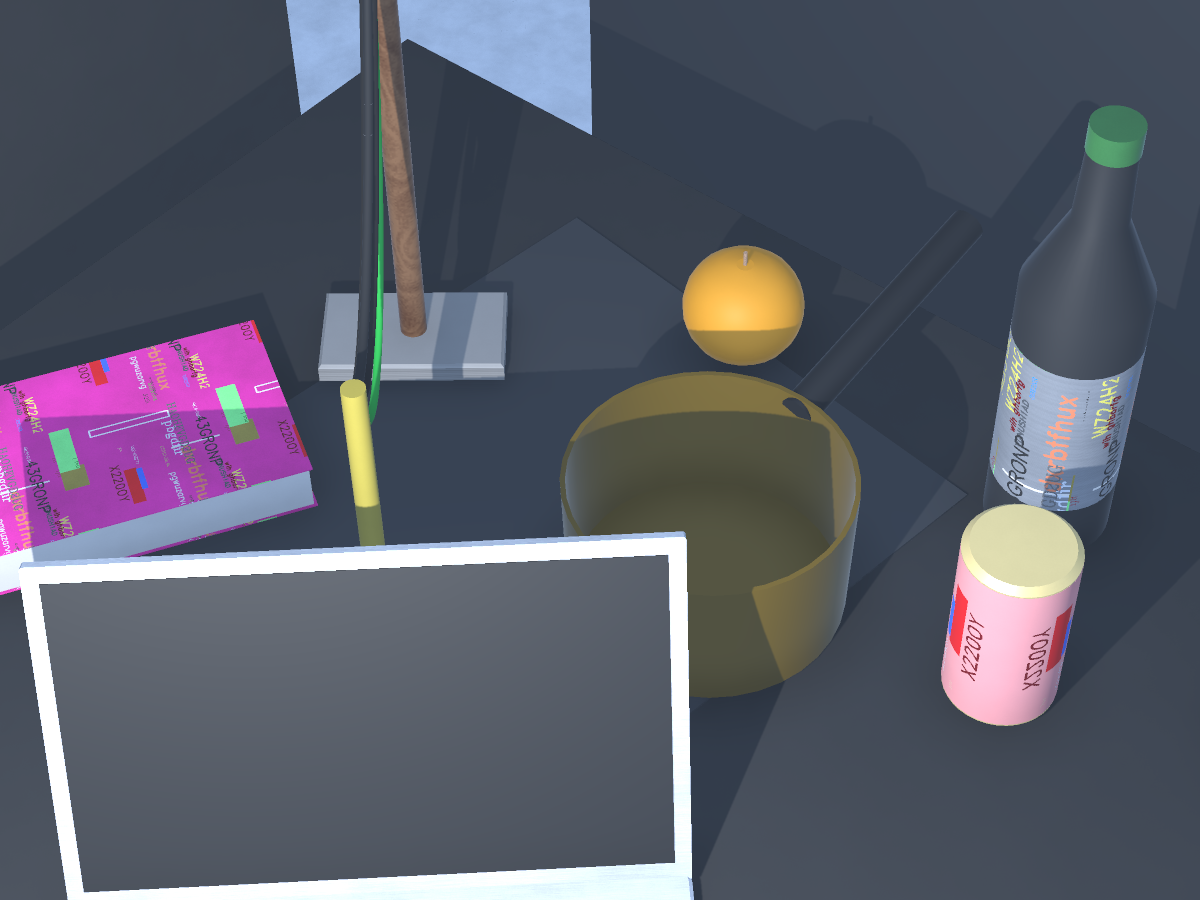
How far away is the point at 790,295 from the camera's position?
59.07 inches

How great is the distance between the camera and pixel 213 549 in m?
1.440

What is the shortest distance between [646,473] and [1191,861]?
15.47 inches

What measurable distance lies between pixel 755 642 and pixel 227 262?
0.502 metres

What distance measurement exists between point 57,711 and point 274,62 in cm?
82.0

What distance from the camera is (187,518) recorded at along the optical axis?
1.432 m

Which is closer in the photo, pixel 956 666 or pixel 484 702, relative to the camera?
pixel 484 702

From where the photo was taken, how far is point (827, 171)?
75.06 inches

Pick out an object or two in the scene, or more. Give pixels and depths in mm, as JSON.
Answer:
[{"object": "pot", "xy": [747, 489], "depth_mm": 1463}, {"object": "bottle", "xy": [1077, 342], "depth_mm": 1302}]

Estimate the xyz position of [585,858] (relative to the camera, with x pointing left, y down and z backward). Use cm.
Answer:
(0.8, 21.6, -126.1)

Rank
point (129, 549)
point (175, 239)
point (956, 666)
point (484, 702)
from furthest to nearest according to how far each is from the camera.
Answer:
point (175, 239) → point (129, 549) → point (956, 666) → point (484, 702)

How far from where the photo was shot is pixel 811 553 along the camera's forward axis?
1.427 metres

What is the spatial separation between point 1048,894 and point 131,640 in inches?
19.69

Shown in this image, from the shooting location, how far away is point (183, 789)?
1.232 meters

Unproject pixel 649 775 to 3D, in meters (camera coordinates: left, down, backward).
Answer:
(-0.026, 0.169, -1.241)

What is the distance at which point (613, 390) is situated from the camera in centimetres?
152.7

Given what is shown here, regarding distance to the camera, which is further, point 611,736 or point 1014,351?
point 1014,351

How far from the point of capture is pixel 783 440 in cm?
142.0
